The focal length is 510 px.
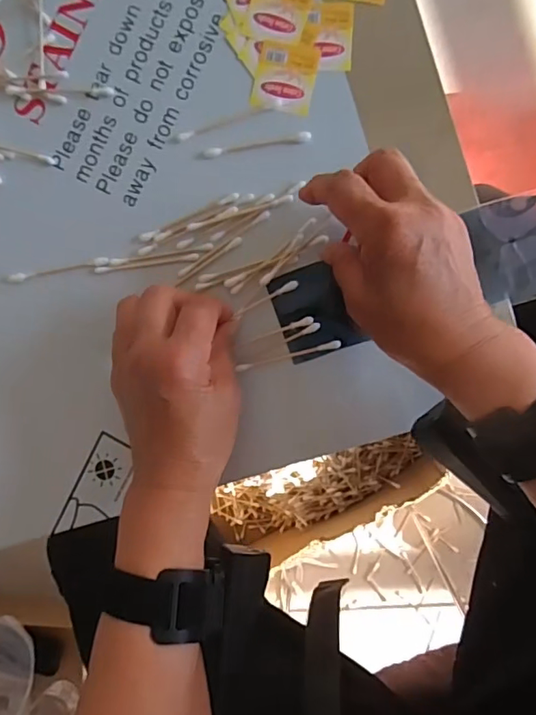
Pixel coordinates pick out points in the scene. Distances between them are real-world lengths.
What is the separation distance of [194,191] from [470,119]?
631 mm

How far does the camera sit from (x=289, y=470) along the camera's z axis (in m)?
0.729

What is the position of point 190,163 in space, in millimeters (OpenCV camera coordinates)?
(-52, -131, 346)

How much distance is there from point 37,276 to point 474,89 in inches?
28.84

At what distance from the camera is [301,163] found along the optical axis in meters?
0.339

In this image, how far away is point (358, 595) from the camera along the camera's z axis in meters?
0.796

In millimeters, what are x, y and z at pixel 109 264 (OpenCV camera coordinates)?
(-109, -64, 353)

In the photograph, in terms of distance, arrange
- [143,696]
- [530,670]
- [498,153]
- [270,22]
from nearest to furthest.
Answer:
1. [143,696]
2. [530,670]
3. [270,22]
4. [498,153]

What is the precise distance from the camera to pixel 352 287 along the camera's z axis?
0.924 feet

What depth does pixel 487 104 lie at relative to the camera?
0.784m

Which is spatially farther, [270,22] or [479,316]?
[270,22]

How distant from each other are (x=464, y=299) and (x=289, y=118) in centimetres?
17.4

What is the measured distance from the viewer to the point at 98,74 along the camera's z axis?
1.149ft

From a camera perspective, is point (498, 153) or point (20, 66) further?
point (498, 153)

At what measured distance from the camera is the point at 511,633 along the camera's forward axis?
32.0 cm

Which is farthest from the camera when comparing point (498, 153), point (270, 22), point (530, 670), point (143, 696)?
point (498, 153)

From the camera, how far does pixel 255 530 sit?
792 millimetres

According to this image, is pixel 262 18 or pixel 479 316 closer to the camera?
pixel 479 316

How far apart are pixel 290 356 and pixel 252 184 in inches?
4.63

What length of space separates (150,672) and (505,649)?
219 millimetres

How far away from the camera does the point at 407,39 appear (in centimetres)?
33.3

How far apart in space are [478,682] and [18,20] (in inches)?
21.03

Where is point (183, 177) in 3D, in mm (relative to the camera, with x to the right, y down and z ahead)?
(-57, -122, 347)
